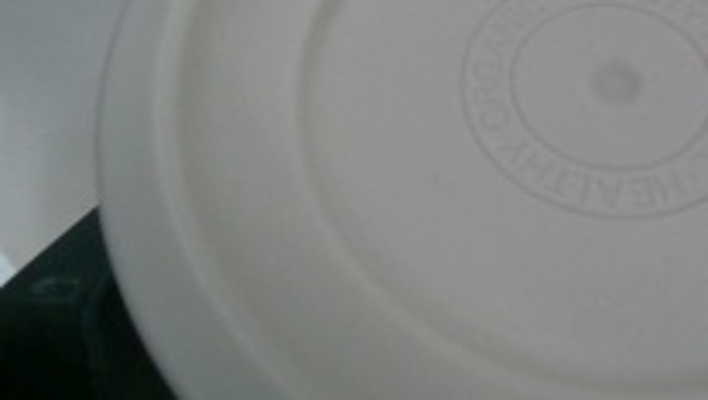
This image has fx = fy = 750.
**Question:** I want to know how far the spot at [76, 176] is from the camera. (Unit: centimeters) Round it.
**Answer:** 15 centimeters

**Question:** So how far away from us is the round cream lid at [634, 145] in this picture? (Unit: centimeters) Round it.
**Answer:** 7 centimeters

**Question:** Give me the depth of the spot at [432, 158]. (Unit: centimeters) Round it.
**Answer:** 8 centimeters

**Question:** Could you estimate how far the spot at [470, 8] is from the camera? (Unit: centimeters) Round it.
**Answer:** 8 centimeters

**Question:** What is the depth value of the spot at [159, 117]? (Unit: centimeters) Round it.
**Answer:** 7 centimeters

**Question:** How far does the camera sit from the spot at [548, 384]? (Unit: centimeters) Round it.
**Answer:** 6 centimeters

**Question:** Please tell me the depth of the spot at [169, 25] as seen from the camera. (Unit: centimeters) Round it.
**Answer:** 8 centimeters

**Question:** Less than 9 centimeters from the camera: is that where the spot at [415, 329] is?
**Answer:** yes

